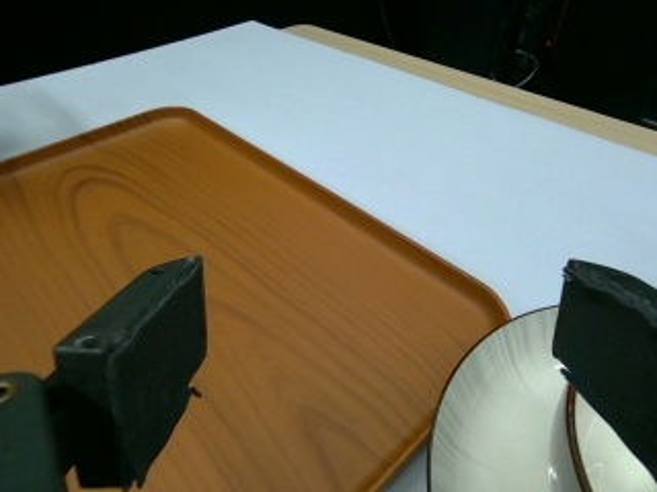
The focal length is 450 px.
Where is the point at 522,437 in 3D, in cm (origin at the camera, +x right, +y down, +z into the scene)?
(8.1, 8.0, 18.4)

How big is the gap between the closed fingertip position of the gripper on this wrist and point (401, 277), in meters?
0.158

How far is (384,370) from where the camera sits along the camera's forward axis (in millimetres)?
221

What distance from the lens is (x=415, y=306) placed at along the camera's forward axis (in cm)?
25.0

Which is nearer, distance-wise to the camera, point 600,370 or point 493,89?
point 600,370

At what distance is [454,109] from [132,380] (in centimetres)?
43.3

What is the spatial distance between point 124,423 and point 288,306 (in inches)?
7.50

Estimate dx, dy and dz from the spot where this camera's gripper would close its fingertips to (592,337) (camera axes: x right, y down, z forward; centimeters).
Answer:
(4.0, 1.1, -2.8)

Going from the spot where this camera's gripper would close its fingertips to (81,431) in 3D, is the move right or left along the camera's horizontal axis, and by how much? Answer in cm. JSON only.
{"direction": "left", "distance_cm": 4.6}

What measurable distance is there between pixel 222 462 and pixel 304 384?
0.050 m

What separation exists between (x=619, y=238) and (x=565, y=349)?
0.244 metres

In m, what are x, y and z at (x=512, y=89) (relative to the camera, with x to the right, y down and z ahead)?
(0.218, -0.186, 0.523)

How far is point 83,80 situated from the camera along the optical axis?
53.3 cm

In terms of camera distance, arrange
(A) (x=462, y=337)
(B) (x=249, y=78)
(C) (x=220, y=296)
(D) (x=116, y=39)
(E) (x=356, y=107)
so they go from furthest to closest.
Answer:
(D) (x=116, y=39) > (B) (x=249, y=78) > (E) (x=356, y=107) > (C) (x=220, y=296) > (A) (x=462, y=337)

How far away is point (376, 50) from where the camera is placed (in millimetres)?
633

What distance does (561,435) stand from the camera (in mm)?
126

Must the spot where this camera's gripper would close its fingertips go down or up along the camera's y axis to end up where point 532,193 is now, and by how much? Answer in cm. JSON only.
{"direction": "up", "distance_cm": 4.6}

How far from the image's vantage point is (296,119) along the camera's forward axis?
0.435 meters

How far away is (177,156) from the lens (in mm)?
384

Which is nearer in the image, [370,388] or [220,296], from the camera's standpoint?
[370,388]

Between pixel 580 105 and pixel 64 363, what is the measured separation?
1.832m

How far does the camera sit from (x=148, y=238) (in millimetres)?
304

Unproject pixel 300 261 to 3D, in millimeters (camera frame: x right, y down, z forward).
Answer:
(-17, 10, 281)

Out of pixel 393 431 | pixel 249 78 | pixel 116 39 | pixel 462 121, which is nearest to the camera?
pixel 393 431

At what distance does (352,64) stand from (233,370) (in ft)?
1.415

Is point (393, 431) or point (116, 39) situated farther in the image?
point (116, 39)

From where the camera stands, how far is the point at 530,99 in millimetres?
502
